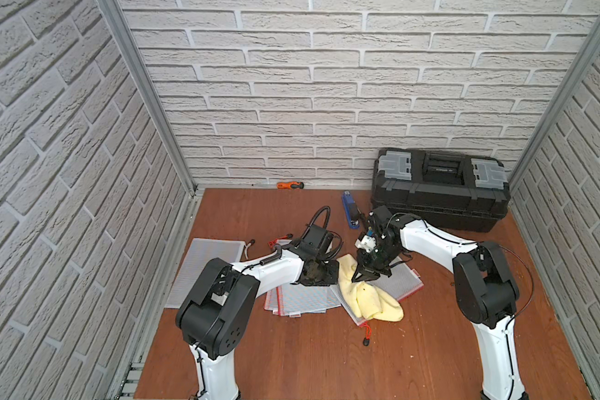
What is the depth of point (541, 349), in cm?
87.1
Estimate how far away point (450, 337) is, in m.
0.893
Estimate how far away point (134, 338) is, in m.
0.929
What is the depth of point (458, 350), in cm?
87.0
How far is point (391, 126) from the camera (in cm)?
107.2
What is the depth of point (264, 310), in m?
0.931
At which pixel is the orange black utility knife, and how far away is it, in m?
(281, 184), 1.243 m
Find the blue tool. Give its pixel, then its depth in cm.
(354, 213), 108.1 cm
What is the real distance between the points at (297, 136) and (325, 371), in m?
0.716
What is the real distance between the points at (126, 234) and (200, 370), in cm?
50.3
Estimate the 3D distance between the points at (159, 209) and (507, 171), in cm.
119.7
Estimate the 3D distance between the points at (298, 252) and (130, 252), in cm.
50.8
